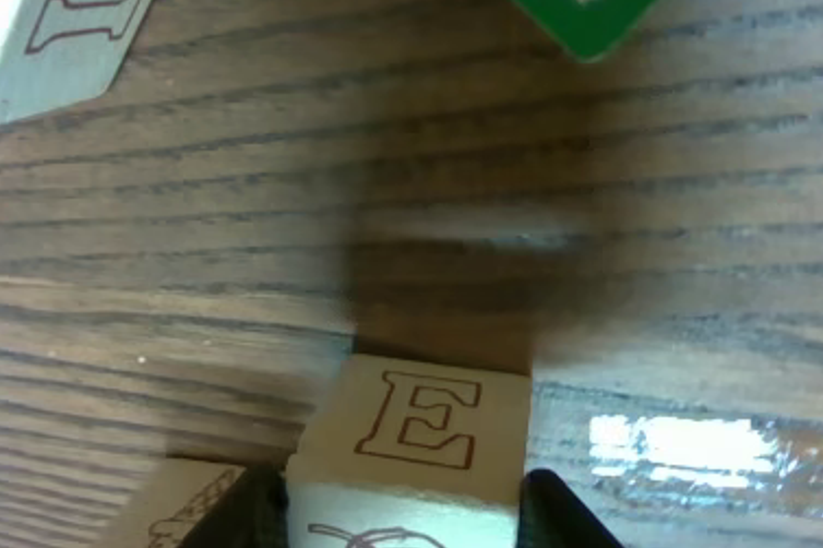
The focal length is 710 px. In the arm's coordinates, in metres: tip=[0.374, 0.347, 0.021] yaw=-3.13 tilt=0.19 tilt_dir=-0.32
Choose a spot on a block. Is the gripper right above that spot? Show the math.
Block: at (407, 468)
Going straight down, the gripper lands at: (420, 503)
Offset right in the picture ≈ -0.002 m
Offset up in the picture ≈ 0.006 m
Picture right, in the arm's axes = (cos(yaw), sin(yaw)) = (cos(-3.13), sin(-3.13)) = (-1.000, -0.012)
Picture up, in the arm's axes = (-sin(yaw), cos(yaw)) = (0.012, -1.000)
Move = offset right × picture right + offset up × picture up = -0.002 × (-1.000, -0.012) + 0.006 × (0.012, -1.000) = (0.002, -0.006) m
Target = tip + move = (0.374, 0.347) + (0.002, -0.006) = (0.376, 0.341) m
Distance to move = √(0.002² + (-0.006)²) = 0.006 m
Lined up (within 0.02 m)? 0.006 < 0.02, so yes
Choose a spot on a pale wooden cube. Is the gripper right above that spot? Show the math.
Pale wooden cube: at (188, 485)
Going straight down, the gripper lands at: (420, 503)
Offset right in the picture ≈ -0.046 m
Offset up in the picture ≈ -0.019 m, after correcting for the viewing angle (in raw pixels, the point is above the landing spot)
Picture right, in the arm's axes = (cos(yaw), sin(yaw)) = (cos(-3.13), sin(-3.13)) = (-1.000, -0.012)
Picture up, in the arm's axes = (-sin(yaw), cos(yaw)) = (0.012, -1.000)
Move = offset right × picture right + offset up × picture up = -0.046 × (-1.000, -0.012) + (-0.019) × (0.012, -1.000) = (0.046, 0.020) m
Target = tip + move = (0.374, 0.347) + (0.046, 0.020) = (0.420, 0.367) m
Distance to move = √(0.046² + 0.020²) = 0.050 m
Lined up (within 0.02 m)? 0.050 ≥ 0.02, so no
